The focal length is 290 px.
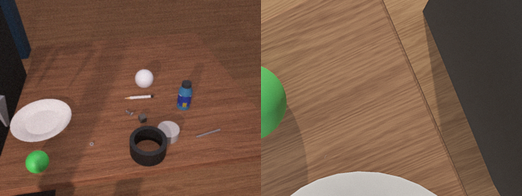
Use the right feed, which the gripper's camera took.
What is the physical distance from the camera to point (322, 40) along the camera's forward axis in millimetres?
227

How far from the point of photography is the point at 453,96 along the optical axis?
3.811ft

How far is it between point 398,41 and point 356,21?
0.116 ft

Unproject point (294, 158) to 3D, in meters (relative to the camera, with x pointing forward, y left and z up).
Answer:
(0.248, 0.081, -0.051)

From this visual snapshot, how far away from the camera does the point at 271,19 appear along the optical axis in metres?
0.226

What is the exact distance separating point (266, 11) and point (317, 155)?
105.6 cm

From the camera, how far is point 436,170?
24.3 centimetres

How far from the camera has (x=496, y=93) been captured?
0.433 meters

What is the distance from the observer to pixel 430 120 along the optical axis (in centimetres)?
23.5

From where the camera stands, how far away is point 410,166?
9.59 inches

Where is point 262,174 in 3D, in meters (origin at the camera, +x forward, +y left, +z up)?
(0.253, 0.110, -0.065)

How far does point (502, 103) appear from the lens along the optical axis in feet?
1.372

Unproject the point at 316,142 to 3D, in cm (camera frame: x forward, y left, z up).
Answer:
(24.4, 6.2, -3.7)

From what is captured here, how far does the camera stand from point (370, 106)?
235 millimetres

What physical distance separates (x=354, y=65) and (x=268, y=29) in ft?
0.235
